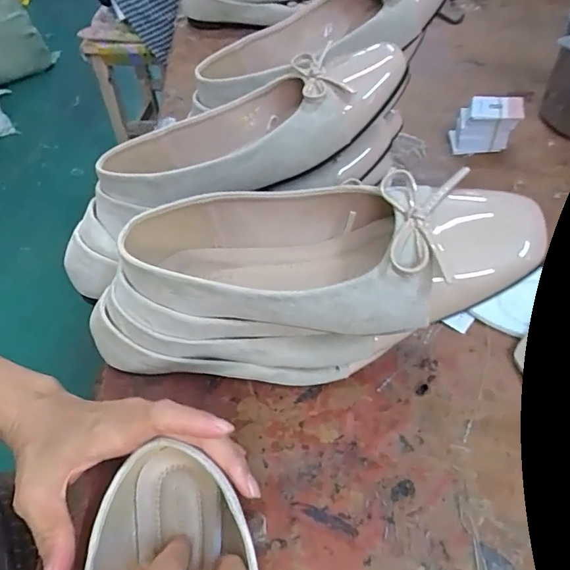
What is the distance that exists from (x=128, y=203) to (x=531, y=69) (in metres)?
0.549

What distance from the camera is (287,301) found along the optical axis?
243 mm

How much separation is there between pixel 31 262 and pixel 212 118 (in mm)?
1416

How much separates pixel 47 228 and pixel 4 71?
1198 mm

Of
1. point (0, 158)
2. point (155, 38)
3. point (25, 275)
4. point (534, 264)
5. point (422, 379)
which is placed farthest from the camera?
point (0, 158)

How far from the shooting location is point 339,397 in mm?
341

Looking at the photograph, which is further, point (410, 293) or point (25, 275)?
point (25, 275)

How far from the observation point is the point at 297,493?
0.995 feet

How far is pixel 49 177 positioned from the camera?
1.834 m

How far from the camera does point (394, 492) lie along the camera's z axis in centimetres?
29.9

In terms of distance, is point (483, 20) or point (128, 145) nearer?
point (128, 145)

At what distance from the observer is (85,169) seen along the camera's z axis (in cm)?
179.2

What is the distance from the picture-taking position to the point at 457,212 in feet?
0.806

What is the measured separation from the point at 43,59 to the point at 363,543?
2.646 metres

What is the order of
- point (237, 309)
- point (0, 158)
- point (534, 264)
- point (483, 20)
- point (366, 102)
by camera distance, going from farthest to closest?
1. point (0, 158)
2. point (483, 20)
3. point (366, 102)
4. point (237, 309)
5. point (534, 264)

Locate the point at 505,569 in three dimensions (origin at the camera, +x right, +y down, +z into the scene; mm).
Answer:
(127, 164, 270)

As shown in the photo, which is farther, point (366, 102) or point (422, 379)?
point (422, 379)

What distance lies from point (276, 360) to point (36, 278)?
4.876 ft

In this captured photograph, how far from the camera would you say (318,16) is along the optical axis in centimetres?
40.8

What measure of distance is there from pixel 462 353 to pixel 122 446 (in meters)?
0.250

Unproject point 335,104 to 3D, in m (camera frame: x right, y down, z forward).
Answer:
(0.032, -0.115, 0.300)

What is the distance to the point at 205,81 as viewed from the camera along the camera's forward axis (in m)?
0.391

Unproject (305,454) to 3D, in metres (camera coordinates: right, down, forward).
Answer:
(0.014, 0.115, 0.318)
